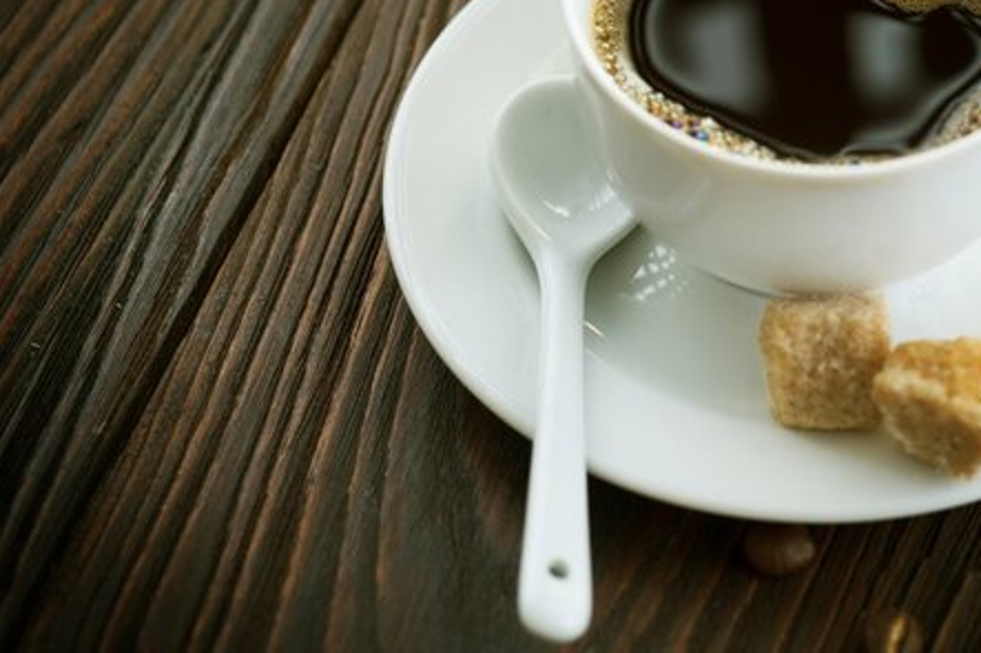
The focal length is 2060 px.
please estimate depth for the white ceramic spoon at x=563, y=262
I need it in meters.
Somewhere near 0.366 m.
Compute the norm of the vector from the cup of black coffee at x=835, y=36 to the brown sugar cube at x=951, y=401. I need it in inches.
~3.1 in
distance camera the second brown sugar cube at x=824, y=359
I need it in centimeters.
Roughly 34.4 cm.
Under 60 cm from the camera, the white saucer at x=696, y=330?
Yes.
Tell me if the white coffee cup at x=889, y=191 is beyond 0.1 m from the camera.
Yes.
